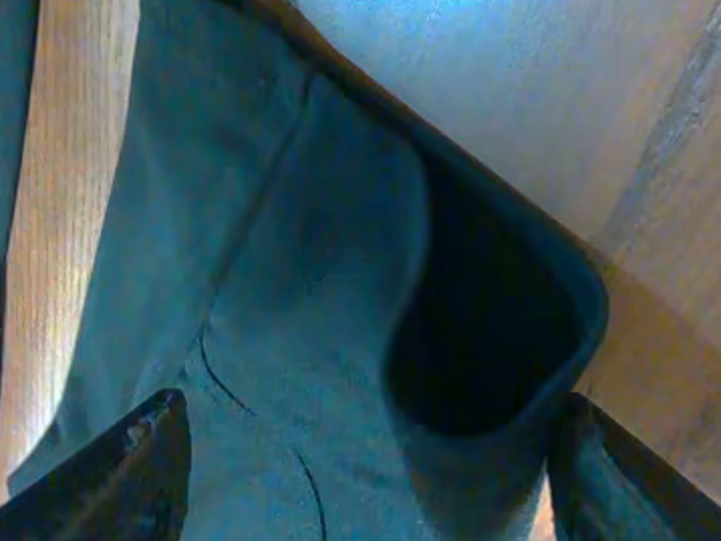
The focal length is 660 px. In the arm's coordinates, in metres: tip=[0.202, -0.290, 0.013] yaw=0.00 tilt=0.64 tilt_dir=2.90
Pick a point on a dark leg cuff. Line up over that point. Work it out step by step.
Dark leg cuff: at (339, 270)
Where the gripper would land: (450, 375)
Offset right in the picture: about -0.024 m
Offset up in the picture: about 0.014 m
Picture right, in the arm's axes = (cos(yaw), sin(yaw)) = (cos(0.00), sin(0.00)) = (1.000, 0.000)
Picture up, in the arm's axes = (-sin(yaw), cos(yaw)) = (0.000, 1.000)
Move = offset right * picture right + offset up * picture up = -0.024 * (1.000, 0.000) + 0.014 * (0.000, 1.000) = (-0.024, 0.014) m
New position = tip + move = (0.202, -0.290) + (-0.024, 0.014) = (0.178, -0.276) m
Distance to move = sqrt((-0.024)^2 + 0.014^2) = 0.028 m
Lined up before the move (within 0.02 m)? 0.028 >= 0.02, so no
